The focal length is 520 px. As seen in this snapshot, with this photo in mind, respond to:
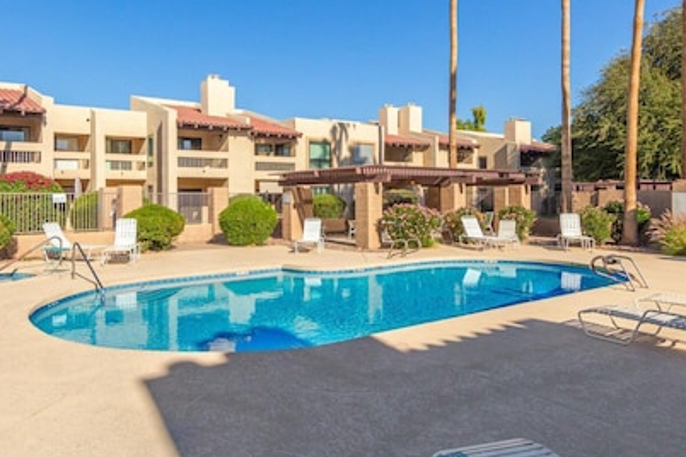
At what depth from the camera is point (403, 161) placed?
120 feet

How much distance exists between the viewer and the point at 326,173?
1894 centimetres

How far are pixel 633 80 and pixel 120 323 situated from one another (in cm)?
1691

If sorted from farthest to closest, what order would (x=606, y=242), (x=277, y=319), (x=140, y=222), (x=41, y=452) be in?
(x=606, y=242) → (x=140, y=222) → (x=277, y=319) → (x=41, y=452)

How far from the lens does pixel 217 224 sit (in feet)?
68.4

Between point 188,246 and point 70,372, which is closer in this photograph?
point 70,372

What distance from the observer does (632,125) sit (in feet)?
58.8

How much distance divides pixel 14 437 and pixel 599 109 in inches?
1216

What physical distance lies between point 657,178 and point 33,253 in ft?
88.9

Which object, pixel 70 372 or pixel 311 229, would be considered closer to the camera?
pixel 70 372

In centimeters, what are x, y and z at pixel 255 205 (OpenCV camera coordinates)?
(-325, -86, 1879)

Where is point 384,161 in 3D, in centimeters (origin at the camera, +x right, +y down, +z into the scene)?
(273, -462, 3550)

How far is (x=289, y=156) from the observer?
31818 millimetres

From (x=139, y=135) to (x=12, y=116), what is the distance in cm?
627

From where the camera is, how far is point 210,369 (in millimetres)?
5556

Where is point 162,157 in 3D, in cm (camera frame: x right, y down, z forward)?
(-948, -372, 2626)

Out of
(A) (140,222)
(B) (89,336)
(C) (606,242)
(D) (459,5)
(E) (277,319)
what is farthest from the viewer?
(D) (459,5)

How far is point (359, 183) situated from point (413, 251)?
2.94m

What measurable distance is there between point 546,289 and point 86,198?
14.3 metres

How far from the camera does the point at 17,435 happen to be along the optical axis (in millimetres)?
3894

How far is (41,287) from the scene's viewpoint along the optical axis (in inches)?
398

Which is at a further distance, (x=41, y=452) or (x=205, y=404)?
(x=205, y=404)

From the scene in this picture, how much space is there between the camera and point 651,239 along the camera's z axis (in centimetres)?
1853
